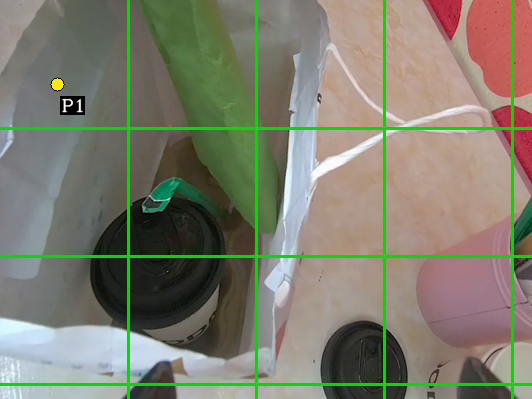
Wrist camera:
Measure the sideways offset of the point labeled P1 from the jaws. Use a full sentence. To be in line with the point labeled P1, the fingertips should slide 124 millimeters to the left.
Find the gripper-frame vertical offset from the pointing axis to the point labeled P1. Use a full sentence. The up/down move of the end effector in its own frame that lines it up with the point labeled P1 is 41 millimeters up.
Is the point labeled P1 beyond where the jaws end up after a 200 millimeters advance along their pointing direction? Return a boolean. false
